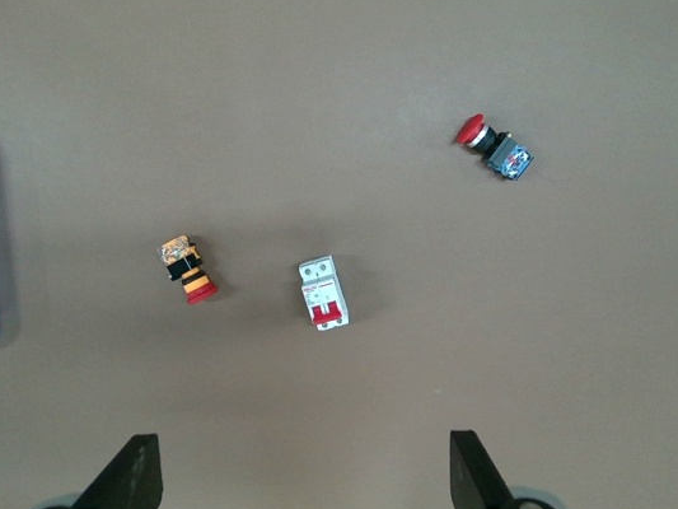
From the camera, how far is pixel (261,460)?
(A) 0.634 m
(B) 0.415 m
A
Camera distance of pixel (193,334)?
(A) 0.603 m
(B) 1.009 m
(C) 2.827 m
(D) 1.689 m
A
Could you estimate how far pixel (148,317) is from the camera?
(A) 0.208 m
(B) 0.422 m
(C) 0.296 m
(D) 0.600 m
D
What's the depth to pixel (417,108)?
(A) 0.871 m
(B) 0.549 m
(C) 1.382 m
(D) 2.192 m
B
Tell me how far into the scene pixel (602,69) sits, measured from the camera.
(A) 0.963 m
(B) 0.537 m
B
